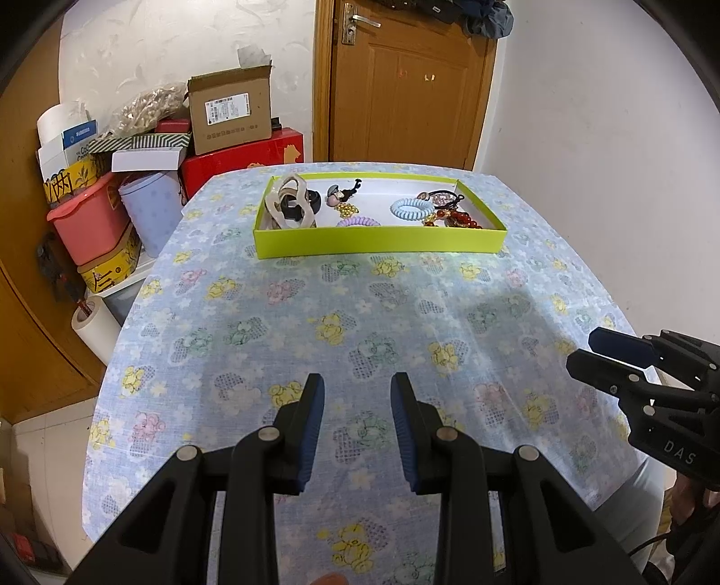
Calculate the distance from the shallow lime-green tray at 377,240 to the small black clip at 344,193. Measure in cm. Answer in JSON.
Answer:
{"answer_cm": 12.4}
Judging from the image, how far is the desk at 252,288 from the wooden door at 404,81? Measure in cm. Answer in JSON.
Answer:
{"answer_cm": 111.8}
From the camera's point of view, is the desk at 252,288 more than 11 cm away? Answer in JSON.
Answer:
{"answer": true}
